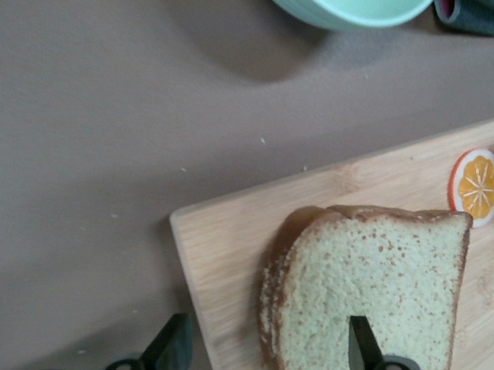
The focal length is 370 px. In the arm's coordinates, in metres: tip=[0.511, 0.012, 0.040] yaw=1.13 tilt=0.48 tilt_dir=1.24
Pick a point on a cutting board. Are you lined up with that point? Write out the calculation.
Cutting board: pixel (223, 235)
Spot straight below the gripper: (245, 306)
Gap right in the picture ~ -0.011 m
Gap up in the picture ~ 0.039 m
Picture right, in the arm's axes = (cos(yaw), sin(yaw)) = (cos(1.13), sin(1.13)) = (0.427, 0.904)
Picture up, in the arm's axes = (-sin(yaw), cos(yaw)) = (-0.904, 0.427)
Move = gap right * picture right + gap up * picture up = -0.011 * (0.427, 0.904) + 0.039 * (-0.904, 0.427) = (-0.040, 0.007) m
New position = tip + move = (0.511, 0.012) + (-0.040, 0.007) = (0.471, 0.019) m
Distance to move = sqrt((-0.040)**2 + 0.007**2) = 0.041 m
Lined up (within 0.02 m)? 0.041 >= 0.02, so no
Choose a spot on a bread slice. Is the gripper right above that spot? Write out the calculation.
Bread slice: pixel (387, 265)
Spot straight below the gripper: (245, 306)
Gap right in the picture ~ 0.082 m
Gap up in the picture ~ 0.016 m
Picture right, in the arm's axes = (cos(yaw), sin(yaw)) = (cos(1.13), sin(1.13)) = (0.427, 0.904)
Picture up, in the arm's axes = (-sin(yaw), cos(yaw)) = (-0.904, 0.427)
Move = gap right * picture right + gap up * picture up = 0.082 * (0.427, 0.904) + 0.016 * (-0.904, 0.427) = (0.021, 0.081) m
New position = tip + move = (0.511, 0.012) + (0.021, 0.081) = (0.532, 0.093) m
Distance to move = sqrt(0.021**2 + 0.081**2) = 0.084 m
Lined up (within 0.02 m)? 0.084 >= 0.02, so no
